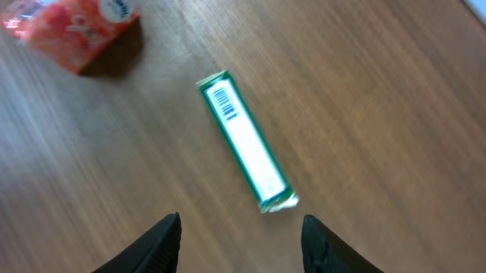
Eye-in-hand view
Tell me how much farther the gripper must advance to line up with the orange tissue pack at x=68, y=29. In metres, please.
0.101 m
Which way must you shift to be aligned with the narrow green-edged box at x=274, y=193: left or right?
Right
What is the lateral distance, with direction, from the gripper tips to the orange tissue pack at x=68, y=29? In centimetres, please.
11.3 cm to the left
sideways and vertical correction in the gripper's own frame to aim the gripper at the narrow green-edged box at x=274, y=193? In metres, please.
0.021 m to the right, 0.028 m down
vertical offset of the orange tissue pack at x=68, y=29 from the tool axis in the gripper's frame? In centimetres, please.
6.8 cm up
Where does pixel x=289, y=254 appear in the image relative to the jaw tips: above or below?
Below
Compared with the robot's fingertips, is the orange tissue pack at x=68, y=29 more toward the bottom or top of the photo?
Top
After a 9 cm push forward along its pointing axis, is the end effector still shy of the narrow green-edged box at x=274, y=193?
Nope
